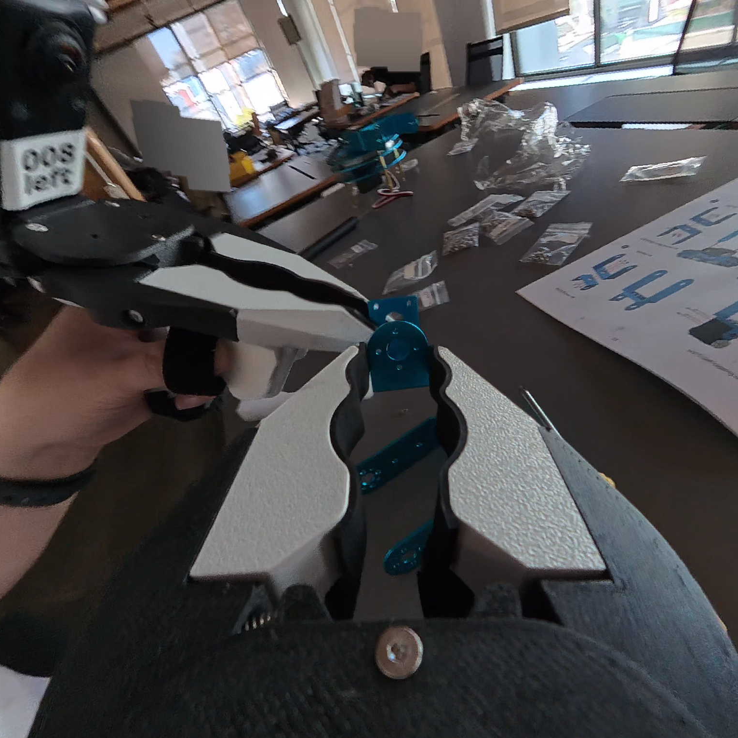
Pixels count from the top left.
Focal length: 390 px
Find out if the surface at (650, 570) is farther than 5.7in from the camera No.
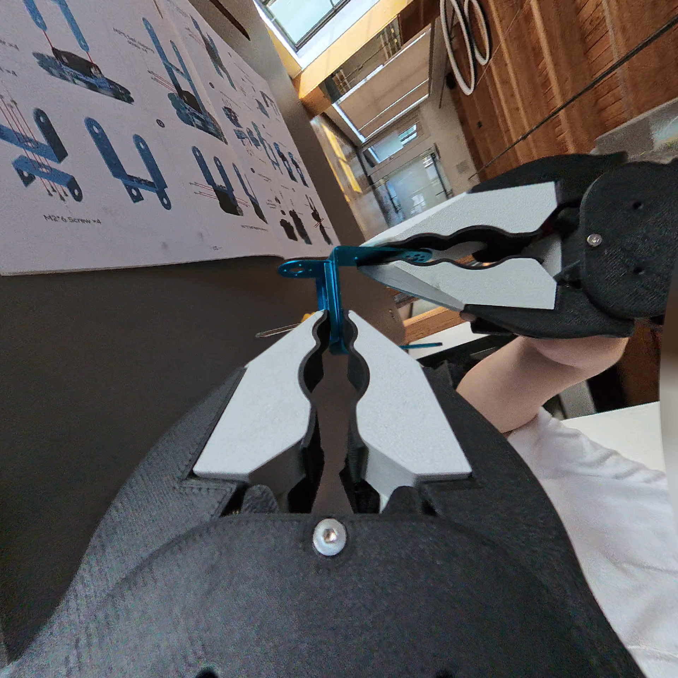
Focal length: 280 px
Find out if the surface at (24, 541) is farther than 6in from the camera No.
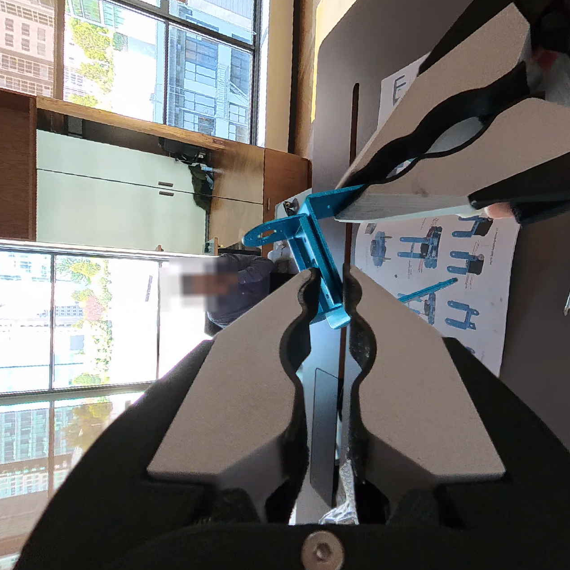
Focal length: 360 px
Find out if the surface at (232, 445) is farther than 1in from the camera Yes.
